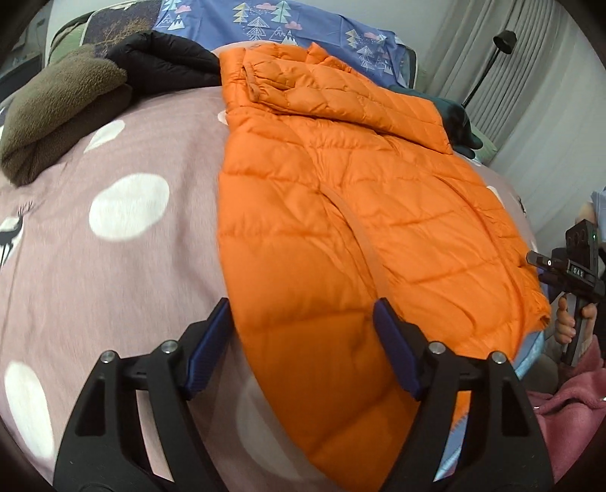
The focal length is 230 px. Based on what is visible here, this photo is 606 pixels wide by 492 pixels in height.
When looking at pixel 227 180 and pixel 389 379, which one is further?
pixel 227 180

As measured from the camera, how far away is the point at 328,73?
29.9 centimetres

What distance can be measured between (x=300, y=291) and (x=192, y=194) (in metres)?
0.11

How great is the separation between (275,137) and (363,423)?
0.23 m

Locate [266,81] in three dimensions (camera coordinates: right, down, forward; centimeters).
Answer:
(-4.8, -21.0, 25.3)

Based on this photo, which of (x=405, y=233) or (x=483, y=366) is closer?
(x=483, y=366)

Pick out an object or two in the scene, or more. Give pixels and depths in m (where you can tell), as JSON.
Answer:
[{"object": "orange puffer jacket", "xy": [360, 209], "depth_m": 0.179}, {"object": "pink dotted blanket", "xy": [114, 265], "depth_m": 0.109}, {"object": "lamp", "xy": [499, 41]}, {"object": "blue tree-print pillow", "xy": [285, 19]}, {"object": "brown fleece", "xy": [57, 110]}, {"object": "black garment", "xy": [167, 59]}]

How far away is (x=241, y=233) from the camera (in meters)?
0.14

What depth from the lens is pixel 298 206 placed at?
162mm

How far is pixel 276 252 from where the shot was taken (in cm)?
13.0

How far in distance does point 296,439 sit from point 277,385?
3.0cm

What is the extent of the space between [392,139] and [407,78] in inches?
50.40

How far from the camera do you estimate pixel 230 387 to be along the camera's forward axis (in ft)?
0.31

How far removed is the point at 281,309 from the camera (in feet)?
0.36

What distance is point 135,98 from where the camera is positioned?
0.864 ft

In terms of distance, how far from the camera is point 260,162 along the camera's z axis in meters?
0.18

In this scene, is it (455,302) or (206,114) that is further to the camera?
(206,114)

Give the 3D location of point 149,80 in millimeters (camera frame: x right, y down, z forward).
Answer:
(-255, -268, 252)
